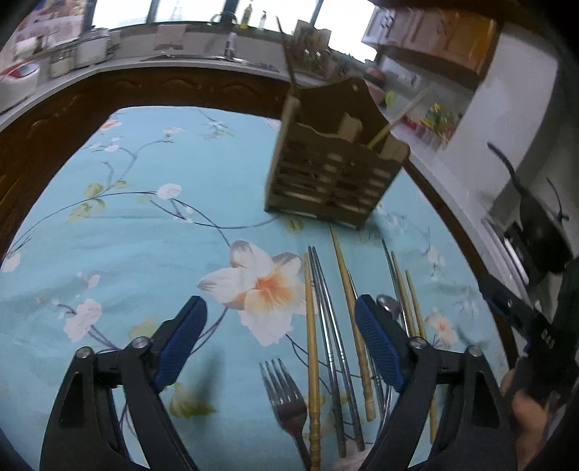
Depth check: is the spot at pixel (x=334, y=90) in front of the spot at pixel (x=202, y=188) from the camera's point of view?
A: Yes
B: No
A
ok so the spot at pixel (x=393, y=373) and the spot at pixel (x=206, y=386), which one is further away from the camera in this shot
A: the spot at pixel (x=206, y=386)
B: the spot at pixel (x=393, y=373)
A
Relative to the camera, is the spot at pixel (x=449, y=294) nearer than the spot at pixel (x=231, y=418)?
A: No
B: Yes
A
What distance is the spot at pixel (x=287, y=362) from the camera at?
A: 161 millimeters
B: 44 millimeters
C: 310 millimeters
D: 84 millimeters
A
